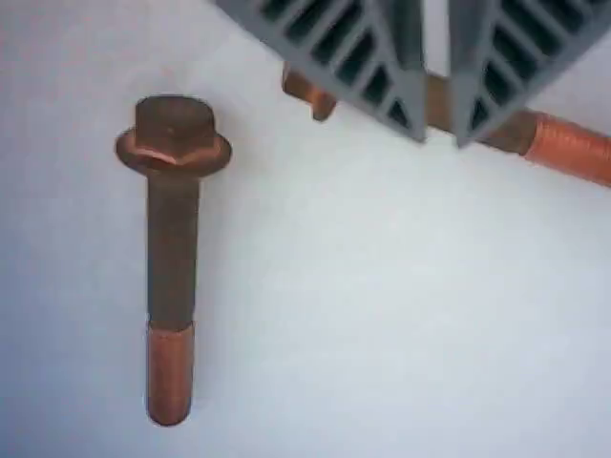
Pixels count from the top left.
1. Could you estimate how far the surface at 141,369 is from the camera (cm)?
17.6 centimetres
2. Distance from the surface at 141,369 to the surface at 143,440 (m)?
0.026 metres
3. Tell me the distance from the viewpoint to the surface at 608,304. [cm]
17.1 centimetres
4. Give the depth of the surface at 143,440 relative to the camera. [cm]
16.4 centimetres
